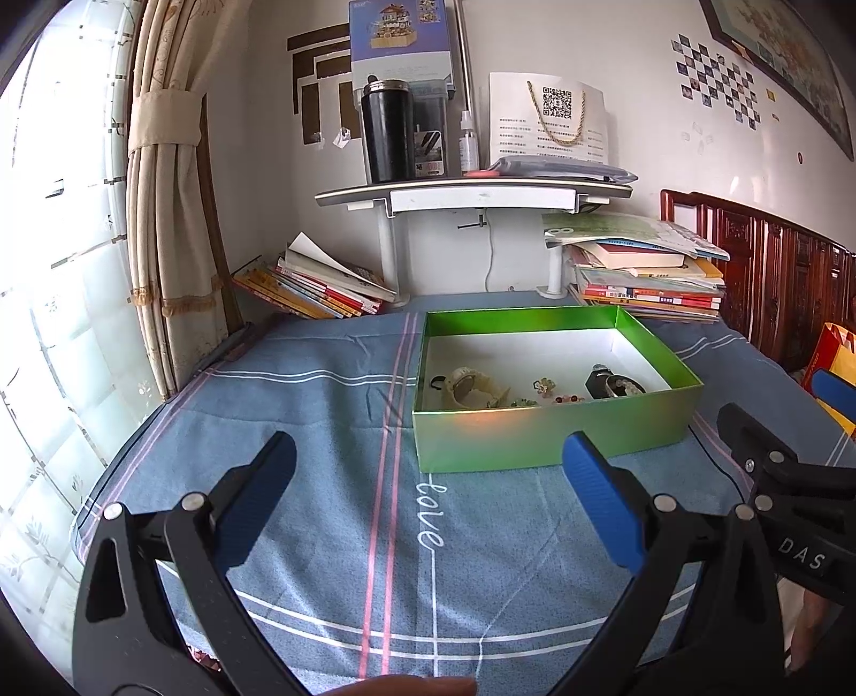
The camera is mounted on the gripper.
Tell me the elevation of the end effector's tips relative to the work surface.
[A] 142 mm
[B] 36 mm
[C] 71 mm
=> A
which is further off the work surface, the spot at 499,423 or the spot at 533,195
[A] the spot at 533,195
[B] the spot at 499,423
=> A
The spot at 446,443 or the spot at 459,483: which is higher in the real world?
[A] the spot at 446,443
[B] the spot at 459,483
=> A
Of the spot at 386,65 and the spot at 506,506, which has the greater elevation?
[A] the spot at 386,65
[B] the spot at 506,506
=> A
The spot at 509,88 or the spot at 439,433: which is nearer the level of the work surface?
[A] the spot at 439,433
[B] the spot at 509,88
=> A
